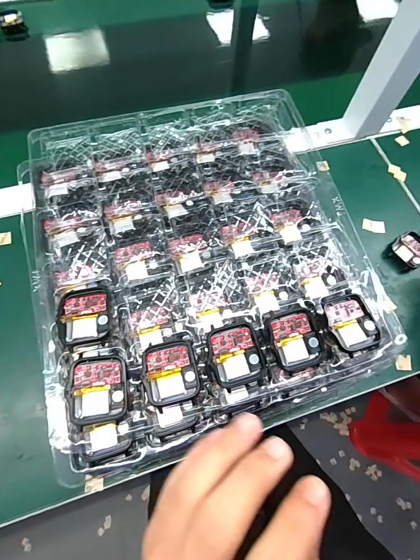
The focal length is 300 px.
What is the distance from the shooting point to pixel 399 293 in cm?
34.0

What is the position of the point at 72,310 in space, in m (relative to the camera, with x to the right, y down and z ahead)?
(-0.104, 0.023, 0.226)

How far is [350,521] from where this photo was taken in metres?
0.380

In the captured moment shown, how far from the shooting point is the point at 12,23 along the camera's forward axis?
1.597 feet

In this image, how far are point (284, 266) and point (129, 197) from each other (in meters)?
0.151

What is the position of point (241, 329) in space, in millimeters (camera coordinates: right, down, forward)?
(24, 37, 225)

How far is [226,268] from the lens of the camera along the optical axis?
25.1cm

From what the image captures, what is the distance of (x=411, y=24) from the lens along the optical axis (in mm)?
305

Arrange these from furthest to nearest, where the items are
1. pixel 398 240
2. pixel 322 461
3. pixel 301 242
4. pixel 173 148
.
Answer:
pixel 322 461
pixel 398 240
pixel 173 148
pixel 301 242

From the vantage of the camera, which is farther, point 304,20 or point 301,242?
point 304,20

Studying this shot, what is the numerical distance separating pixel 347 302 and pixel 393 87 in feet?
0.944

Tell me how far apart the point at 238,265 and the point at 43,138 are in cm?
22.7

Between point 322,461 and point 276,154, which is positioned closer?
point 276,154

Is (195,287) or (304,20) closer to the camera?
(195,287)

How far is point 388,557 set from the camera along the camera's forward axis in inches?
14.61

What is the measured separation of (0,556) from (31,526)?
0.283ft

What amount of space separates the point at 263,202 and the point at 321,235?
6.0 centimetres

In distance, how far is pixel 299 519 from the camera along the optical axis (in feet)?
0.417

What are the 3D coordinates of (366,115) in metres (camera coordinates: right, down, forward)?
(0.202, -0.213, 0.388)

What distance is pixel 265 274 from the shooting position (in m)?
0.251

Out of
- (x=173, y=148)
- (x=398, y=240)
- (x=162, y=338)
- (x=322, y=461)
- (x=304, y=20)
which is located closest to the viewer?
(x=162, y=338)

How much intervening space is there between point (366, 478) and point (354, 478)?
0.038 meters

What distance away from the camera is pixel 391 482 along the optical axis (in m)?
0.905
